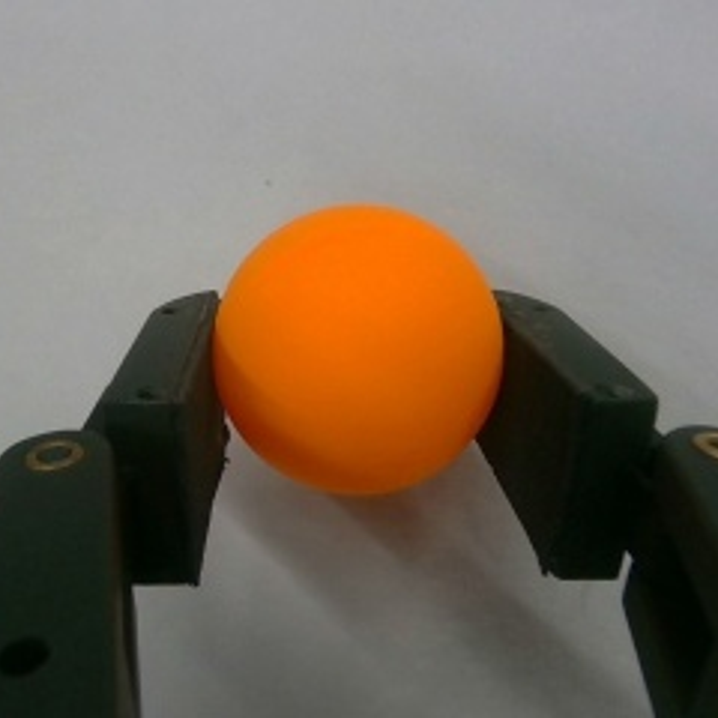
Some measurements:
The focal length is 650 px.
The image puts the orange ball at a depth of 8.0 centimeters.
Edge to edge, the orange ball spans 3.9 centimeters.
